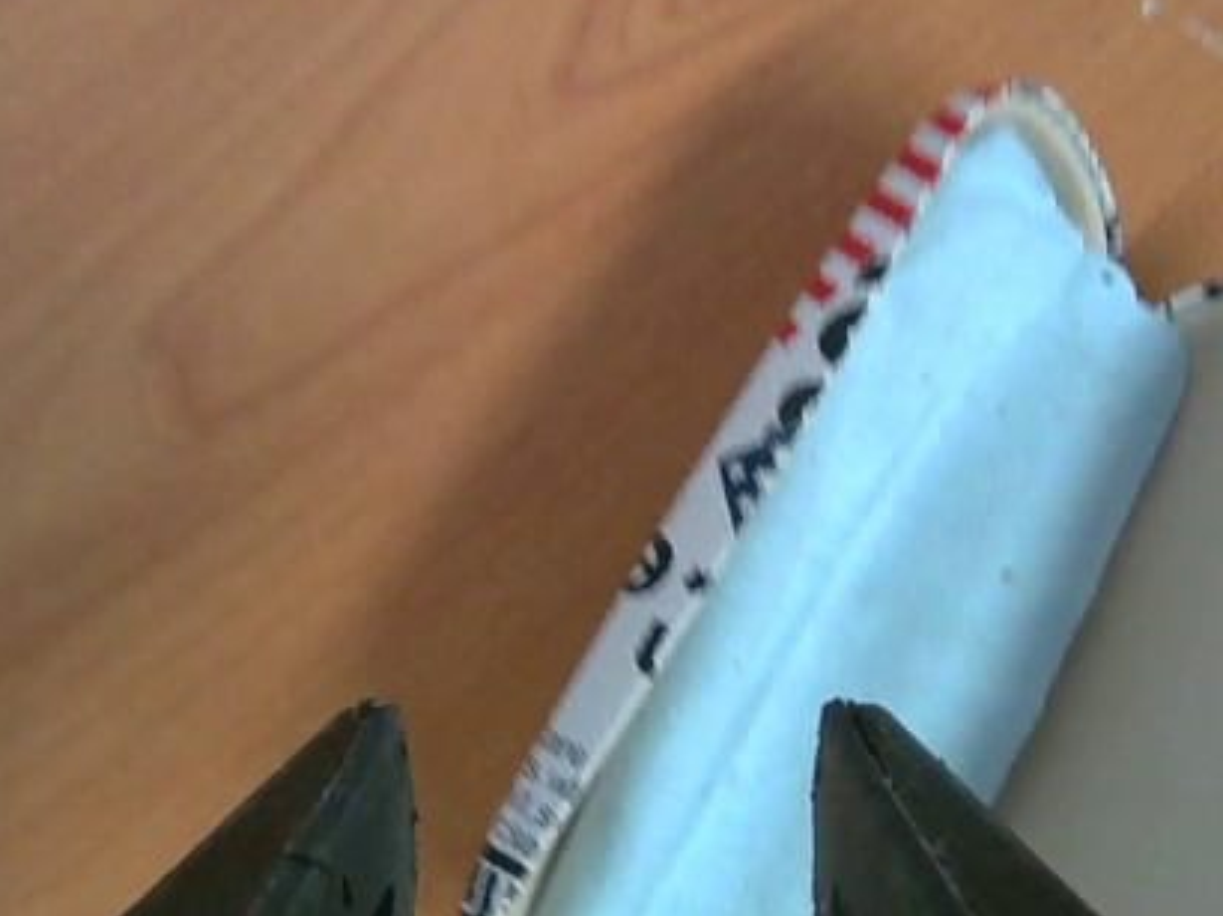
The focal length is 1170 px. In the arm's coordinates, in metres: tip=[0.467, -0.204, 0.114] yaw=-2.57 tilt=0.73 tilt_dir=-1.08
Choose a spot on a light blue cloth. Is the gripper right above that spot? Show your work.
Light blue cloth: pixel (914, 574)
Going straight down, the gripper lands at: (584, 756)
Gap right in the picture ≈ 0.054 m
Gap up in the picture ≈ 0.026 m
Picture right, in the arm's axes = (cos(yaw), sin(yaw)) = (cos(-2.57), sin(-2.57)) = (-0.841, -0.541)
Picture up, in the arm's axes = (-sin(yaw), cos(yaw)) = (0.541, -0.841)
Move = gap right * picture right + gap up * picture up = 0.054 * (-0.841, -0.541) + 0.026 * (0.541, -0.841) = (-0.031, -0.051) m
New position = tip + move = (0.467, -0.204) + (-0.031, -0.051) = (0.436, -0.255) m
Length of the move = sqrt((-0.031)^2 + (-0.051)^2) = 0.060 m
Lined up (within 0.02 m)? 0.060 >= 0.02, so no
